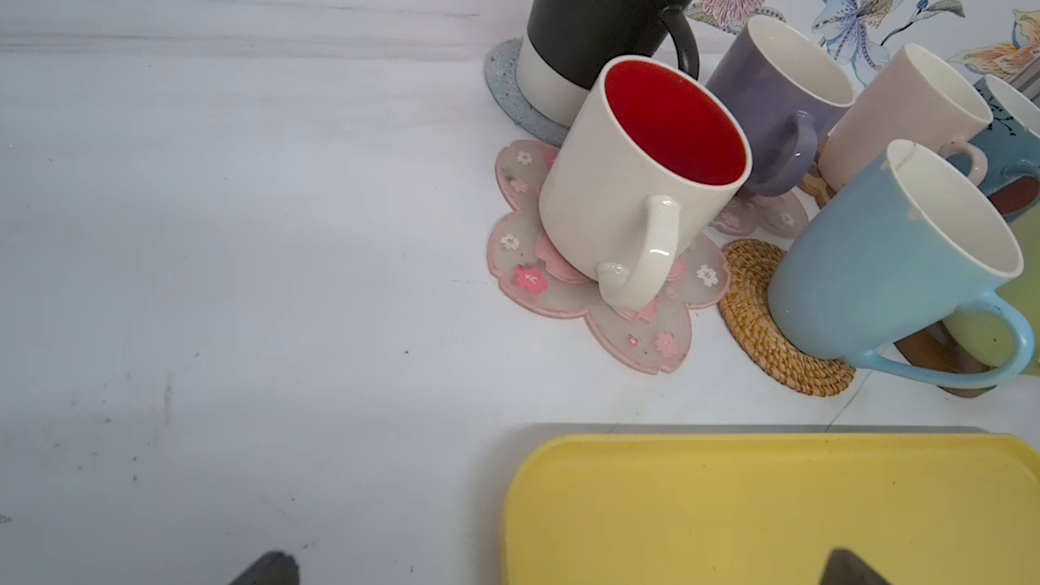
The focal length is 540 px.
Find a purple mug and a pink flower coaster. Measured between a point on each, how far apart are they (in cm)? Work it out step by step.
Purple mug: at (783, 86), depth ≈ 33.1 cm
Pink flower coaster: at (543, 282), depth ≈ 27.7 cm
Difference across the image ≈ 18.4 cm
Depth difference = 33.1 − 27.7 = 5.4 cm
Total distance = √(difference across the image² + depth difference²) = √(18.4² + 5.4²) = 19.2 cm
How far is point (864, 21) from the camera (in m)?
0.66
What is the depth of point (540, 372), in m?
0.25
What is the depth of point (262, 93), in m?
0.27
